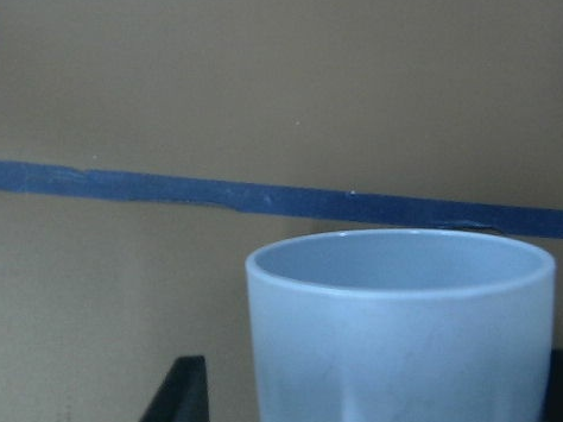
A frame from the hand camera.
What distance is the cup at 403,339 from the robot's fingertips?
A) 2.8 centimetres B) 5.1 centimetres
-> B) 5.1 centimetres
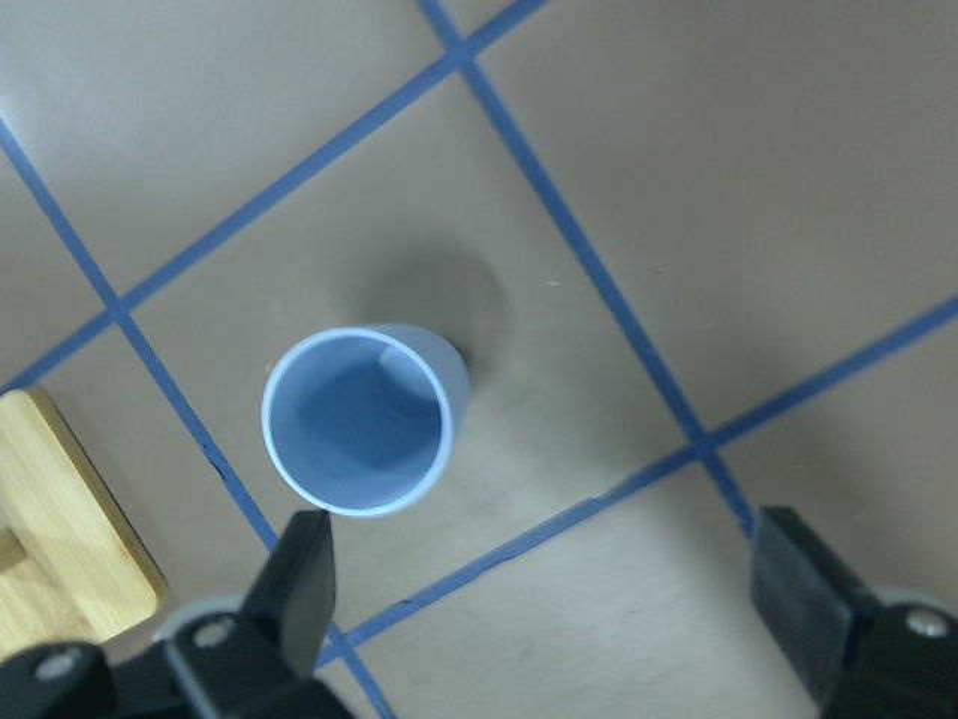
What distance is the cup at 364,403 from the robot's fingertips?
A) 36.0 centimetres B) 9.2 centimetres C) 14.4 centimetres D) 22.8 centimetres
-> D) 22.8 centimetres
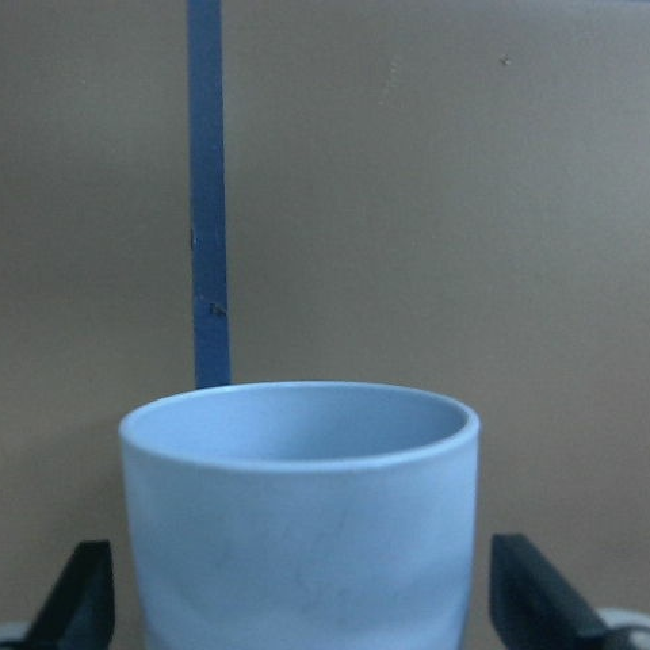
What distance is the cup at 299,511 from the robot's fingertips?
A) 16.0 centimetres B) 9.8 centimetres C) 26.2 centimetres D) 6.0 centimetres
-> D) 6.0 centimetres
